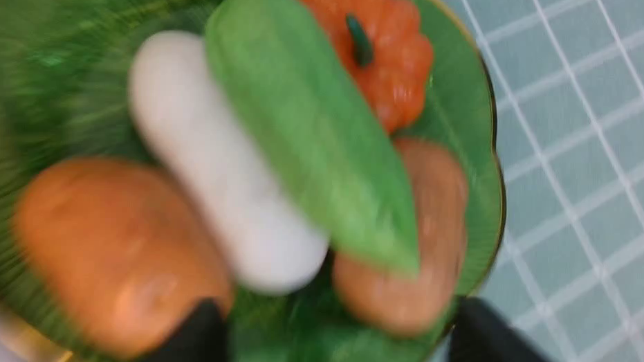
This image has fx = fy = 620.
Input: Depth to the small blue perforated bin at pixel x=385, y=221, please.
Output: This photo doesn't show any small blue perforated bin.
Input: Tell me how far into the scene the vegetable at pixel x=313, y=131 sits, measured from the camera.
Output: About 22.8 centimeters.
